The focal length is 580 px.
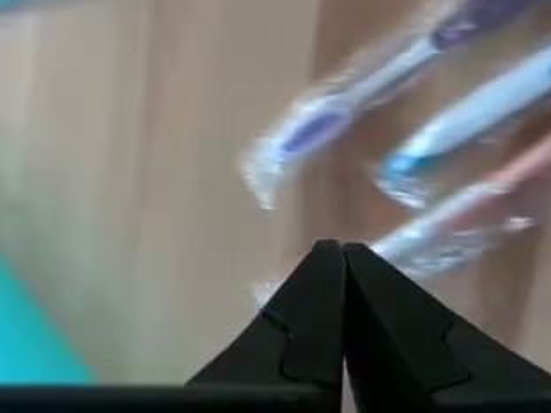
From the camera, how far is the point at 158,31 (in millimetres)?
230

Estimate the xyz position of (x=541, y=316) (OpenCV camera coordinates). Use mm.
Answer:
(85, 35, 183)

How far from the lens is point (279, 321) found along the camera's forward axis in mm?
74

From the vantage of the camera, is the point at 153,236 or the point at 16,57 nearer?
the point at 153,236

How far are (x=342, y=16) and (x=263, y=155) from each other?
0.058 metres

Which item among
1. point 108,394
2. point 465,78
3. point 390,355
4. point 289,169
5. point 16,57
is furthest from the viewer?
point 16,57

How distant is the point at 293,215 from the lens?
0.213m

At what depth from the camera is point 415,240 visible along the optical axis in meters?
0.190

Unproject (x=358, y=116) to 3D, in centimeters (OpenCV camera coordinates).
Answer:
(2.9, -3.2, 19.9)

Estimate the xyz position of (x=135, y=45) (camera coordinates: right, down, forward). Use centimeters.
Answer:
(-5.8, -6.7, 23.4)

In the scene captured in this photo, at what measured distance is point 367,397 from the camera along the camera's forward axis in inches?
3.30

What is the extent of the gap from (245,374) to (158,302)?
0.186 meters

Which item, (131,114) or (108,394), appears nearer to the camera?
(108,394)

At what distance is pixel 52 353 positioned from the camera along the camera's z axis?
0.834 feet

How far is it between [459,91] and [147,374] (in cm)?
16.9

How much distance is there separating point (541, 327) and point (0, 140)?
24.0cm

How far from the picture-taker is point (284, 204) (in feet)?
0.703

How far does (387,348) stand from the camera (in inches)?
2.85

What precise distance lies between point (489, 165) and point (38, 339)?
0.656ft

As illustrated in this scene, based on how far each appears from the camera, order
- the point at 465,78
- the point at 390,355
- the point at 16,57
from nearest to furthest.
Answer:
the point at 390,355, the point at 465,78, the point at 16,57

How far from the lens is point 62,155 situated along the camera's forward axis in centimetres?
25.5

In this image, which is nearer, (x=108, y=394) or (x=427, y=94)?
(x=108, y=394)

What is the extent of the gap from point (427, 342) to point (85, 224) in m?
0.210
